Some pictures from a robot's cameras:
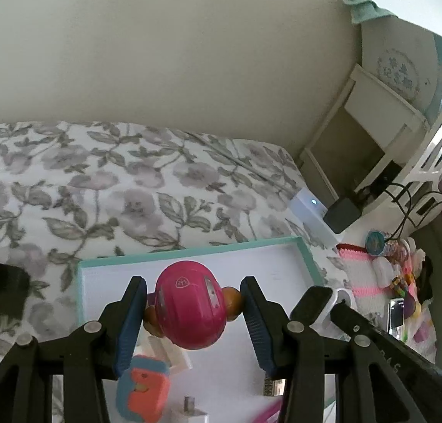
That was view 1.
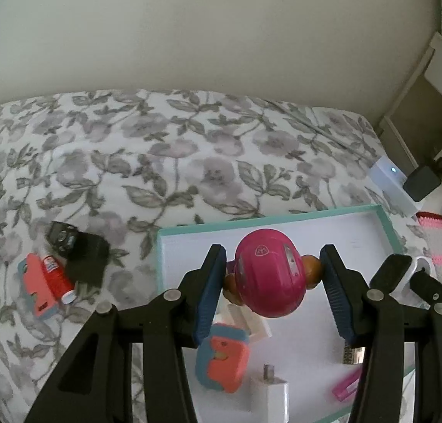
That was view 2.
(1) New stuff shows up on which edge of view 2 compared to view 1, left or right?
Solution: left
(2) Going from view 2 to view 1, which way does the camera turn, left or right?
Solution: right
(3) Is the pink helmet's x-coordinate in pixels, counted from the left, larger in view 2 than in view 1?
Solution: yes
